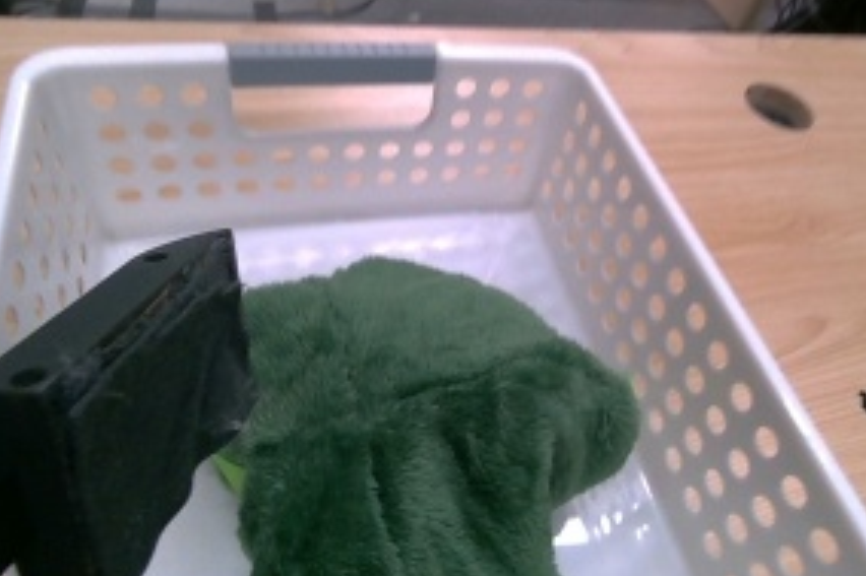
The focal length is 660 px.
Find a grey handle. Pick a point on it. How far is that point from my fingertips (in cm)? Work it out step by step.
Where the fingertips would meet: at (550, 291), depth ≈ 11.4 cm
Grey handle: at (333, 65), depth ≈ 25.0 cm
Ahead = object depth − fingertip depth = 25.0 − 11.4 = 13.6 cm
Right of the fingertips ≈ -7.0 cm
Down from the fingertips ≈ -7.6 cm
Total distance = √(ahead² + right² + down²) = √(13.6² + (-7.0)² + (-7.6)²) = 17.1 cm
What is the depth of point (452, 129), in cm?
28.9
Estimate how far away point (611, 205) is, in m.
0.264
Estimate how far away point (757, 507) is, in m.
0.197
